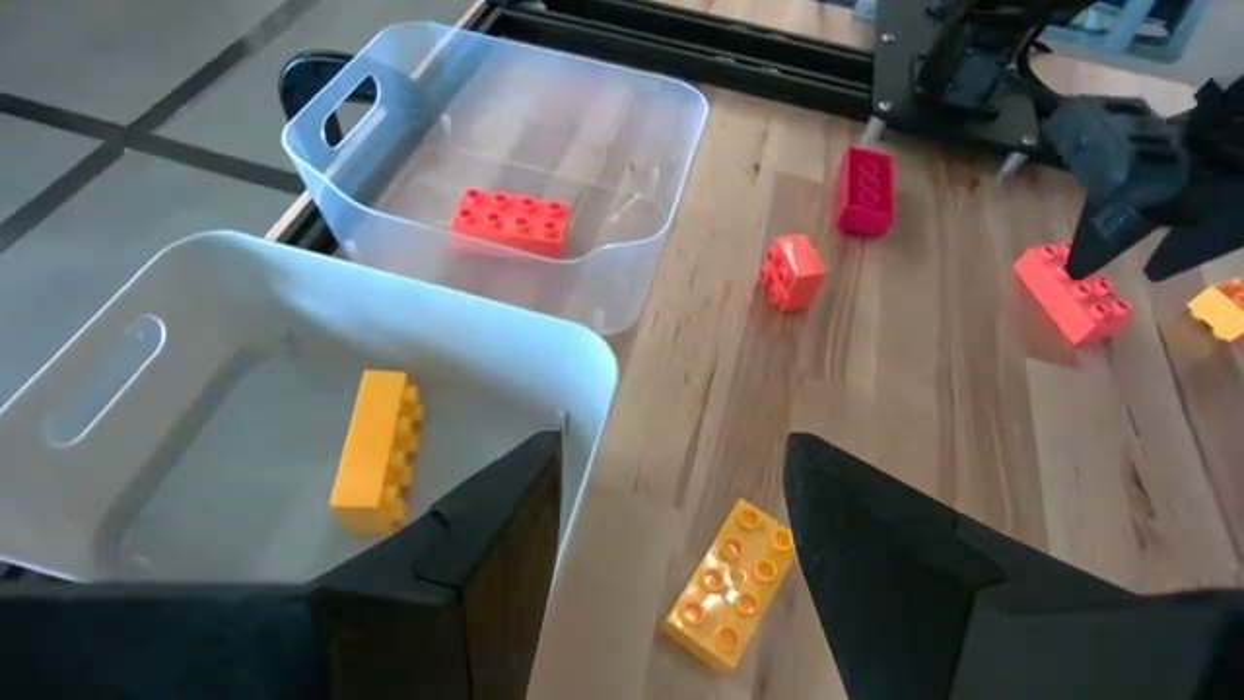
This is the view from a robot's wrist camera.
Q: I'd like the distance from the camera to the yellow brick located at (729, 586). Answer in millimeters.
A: Approx. 257 mm.
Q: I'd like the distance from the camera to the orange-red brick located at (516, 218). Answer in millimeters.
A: Approx. 353 mm.
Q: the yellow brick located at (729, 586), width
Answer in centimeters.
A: Approx. 3.2 cm.
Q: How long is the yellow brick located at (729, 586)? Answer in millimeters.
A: Approx. 65 mm.
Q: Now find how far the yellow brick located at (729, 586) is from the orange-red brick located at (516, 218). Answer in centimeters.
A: Approx. 22.2 cm.
